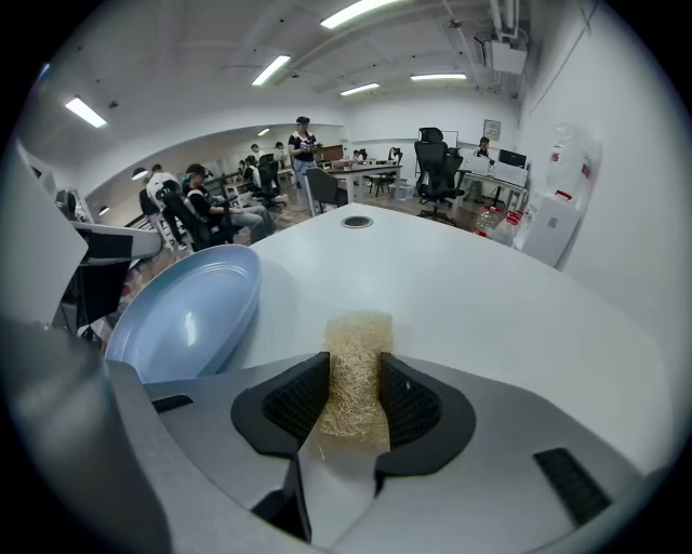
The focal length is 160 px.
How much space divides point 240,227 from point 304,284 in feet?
5.786

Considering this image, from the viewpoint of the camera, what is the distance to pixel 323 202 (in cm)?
182.9

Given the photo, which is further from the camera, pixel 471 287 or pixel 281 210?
pixel 281 210

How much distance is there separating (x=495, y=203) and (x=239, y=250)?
180.09 inches

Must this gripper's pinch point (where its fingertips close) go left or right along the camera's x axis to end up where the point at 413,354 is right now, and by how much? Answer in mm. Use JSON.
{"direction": "right", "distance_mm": 55}

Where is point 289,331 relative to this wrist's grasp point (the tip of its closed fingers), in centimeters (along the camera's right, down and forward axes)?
(-5.6, 0.0, 3.9)

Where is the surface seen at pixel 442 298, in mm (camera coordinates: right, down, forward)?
(98, 25, 168)

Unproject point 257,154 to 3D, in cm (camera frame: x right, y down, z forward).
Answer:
(-216.9, -272.6, 285.2)

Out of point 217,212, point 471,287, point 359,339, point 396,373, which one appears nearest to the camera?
point 396,373

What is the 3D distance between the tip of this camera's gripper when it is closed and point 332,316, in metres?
0.054

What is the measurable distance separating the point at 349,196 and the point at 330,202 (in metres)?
0.294

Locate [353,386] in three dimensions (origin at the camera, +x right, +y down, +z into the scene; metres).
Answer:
(-0.001, 0.071, 0.094)

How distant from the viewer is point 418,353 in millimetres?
124

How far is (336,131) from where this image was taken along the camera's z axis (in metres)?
4.781

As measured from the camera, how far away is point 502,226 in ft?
3.858

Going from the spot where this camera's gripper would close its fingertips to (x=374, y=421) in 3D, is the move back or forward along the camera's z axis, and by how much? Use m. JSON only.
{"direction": "back", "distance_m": 0.021}

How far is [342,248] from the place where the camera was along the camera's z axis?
0.837 ft

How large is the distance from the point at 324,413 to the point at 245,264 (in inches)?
8.08

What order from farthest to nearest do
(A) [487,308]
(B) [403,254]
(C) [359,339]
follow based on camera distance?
(B) [403,254] → (A) [487,308] → (C) [359,339]

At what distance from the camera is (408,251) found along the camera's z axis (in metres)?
0.239

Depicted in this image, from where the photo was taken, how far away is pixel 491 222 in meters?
1.367

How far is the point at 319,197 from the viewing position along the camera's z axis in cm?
180.1

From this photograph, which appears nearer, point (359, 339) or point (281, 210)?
point (359, 339)

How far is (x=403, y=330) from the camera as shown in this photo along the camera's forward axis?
0.142 metres

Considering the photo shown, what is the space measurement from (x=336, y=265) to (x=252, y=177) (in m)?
3.720

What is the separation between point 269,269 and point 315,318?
0.119 m

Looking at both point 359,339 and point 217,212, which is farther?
point 217,212
